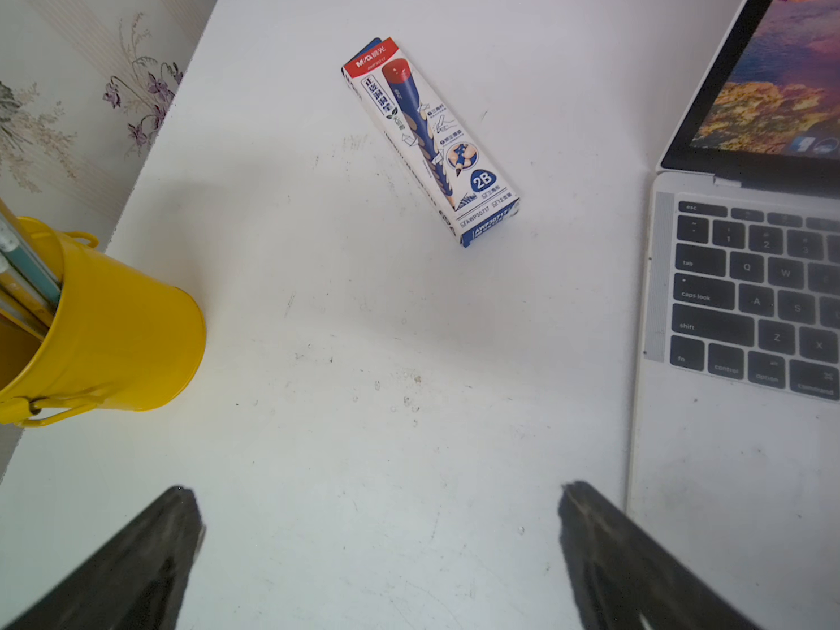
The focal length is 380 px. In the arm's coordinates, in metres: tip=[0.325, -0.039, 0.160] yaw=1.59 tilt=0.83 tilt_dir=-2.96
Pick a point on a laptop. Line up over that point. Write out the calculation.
Laptop: at (779, 478)
Spot straight below the gripper: (424, 458)
Error right in the image: about 0.185 m
Error up in the image: about -0.008 m
Image right, in the arm's axes = (cos(yaw), sin(yaw)) = (cos(1.59), sin(1.59)) = (-0.019, 1.000)
Image up, in the arm's axes = (-sin(yaw), cos(yaw)) = (-1.000, -0.019)
Move = error right * image right + error up * image up = 0.185 * (-0.019, 1.000) + (-0.008) * (-1.000, -0.019) = (0.004, 0.185) m
Goal = tip + move = (0.325, -0.039) + (0.004, 0.185) = (0.329, 0.146) m
Distance to move = sqrt(0.004^2 + 0.185^2) = 0.185 m
Already lined up (within 0.02 m)? 0.185 >= 0.02, so no
